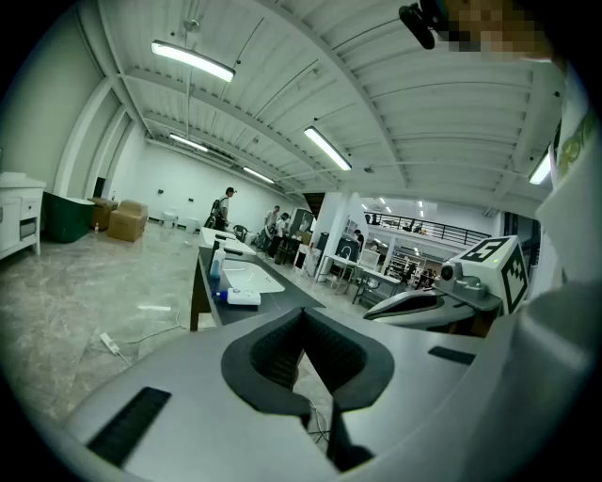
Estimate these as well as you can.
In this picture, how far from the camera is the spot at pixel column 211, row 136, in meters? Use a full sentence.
The camera is separated from the spot at pixel column 211, row 136 by 3.09 m.
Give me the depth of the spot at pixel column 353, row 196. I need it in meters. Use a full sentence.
The spot at pixel column 353, row 196 is at a depth of 4.14 m.
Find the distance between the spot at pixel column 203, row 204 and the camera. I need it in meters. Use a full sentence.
From the look of it, the spot at pixel column 203, row 204 is 4.51 m from the camera.
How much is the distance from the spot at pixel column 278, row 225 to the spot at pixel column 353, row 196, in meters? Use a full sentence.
Measured point to point, the spot at pixel column 278, row 225 and the spot at pixel column 353, row 196 are 2.54 m apart.
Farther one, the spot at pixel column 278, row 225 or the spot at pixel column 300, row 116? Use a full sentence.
Comparing the spot at pixel column 278, row 225 with the spot at pixel column 300, row 116, the object at greater depth is the spot at pixel column 278, row 225.
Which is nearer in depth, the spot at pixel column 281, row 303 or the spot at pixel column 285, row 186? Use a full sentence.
Looking at the spot at pixel column 281, row 303 and the spot at pixel column 285, row 186, the camera sits closer to the spot at pixel column 281, row 303.
